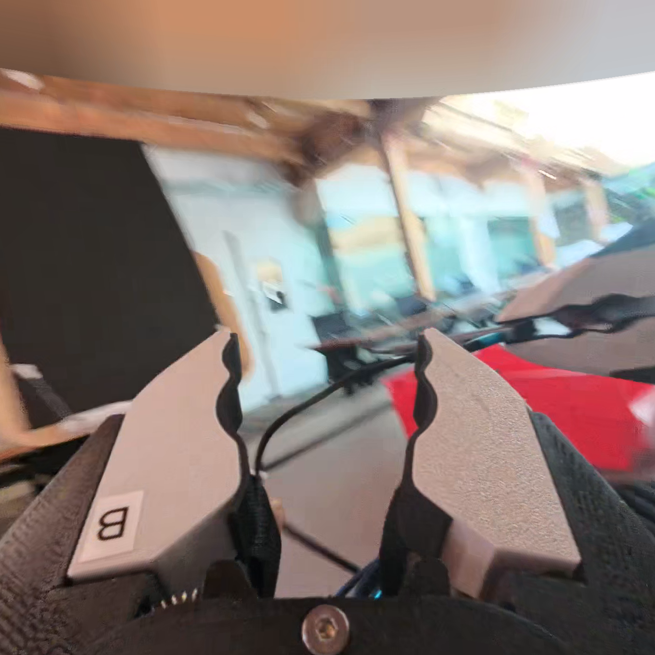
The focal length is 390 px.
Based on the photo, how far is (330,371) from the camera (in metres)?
3.35

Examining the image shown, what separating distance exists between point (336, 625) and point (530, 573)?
31mm

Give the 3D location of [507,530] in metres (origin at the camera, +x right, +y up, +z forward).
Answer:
(0.030, -0.034, 0.062)

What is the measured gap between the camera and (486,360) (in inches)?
25.15

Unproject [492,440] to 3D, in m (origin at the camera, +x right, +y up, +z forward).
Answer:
(0.035, -0.024, 0.080)

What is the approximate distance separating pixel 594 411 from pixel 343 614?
401 millimetres

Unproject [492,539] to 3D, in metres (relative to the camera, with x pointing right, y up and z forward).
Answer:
(0.027, -0.035, 0.060)

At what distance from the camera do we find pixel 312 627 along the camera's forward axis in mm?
47

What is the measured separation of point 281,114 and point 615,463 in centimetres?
548.9

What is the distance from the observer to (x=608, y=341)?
0.21 m

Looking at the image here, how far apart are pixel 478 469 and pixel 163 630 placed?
58 millimetres

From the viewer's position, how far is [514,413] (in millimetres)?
87

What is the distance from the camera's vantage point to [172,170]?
510.9 cm

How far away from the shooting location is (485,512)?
0.07 metres

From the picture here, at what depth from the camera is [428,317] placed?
3154 mm

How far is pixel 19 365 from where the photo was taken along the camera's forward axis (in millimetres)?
466

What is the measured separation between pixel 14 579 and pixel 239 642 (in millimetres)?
38
